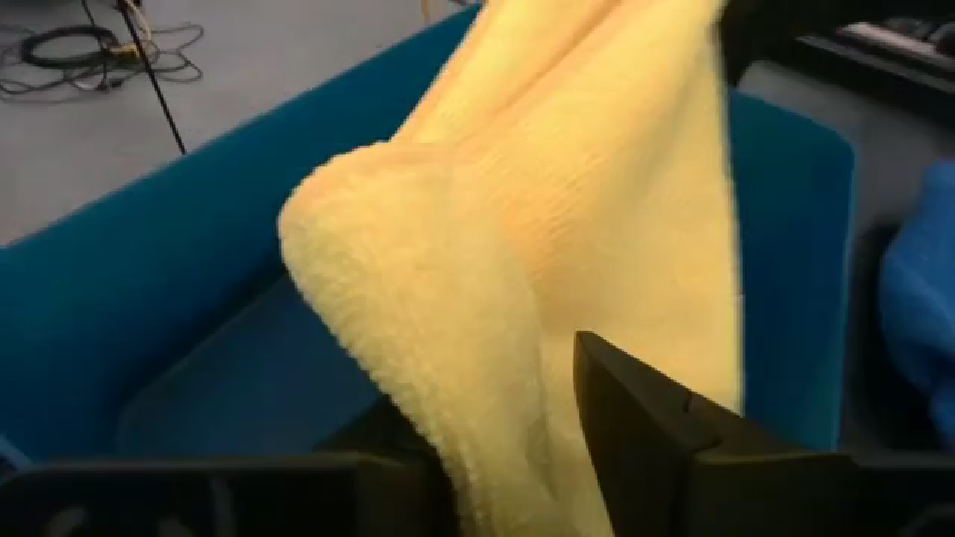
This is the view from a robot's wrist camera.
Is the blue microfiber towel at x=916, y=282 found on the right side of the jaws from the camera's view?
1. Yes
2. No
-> 1.
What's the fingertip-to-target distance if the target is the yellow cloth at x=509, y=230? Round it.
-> 0.03m.
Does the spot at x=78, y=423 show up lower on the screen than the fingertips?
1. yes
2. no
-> 1.
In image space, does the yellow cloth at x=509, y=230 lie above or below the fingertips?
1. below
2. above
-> 2.
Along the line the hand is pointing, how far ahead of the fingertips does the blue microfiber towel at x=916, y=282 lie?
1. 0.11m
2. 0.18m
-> 1.
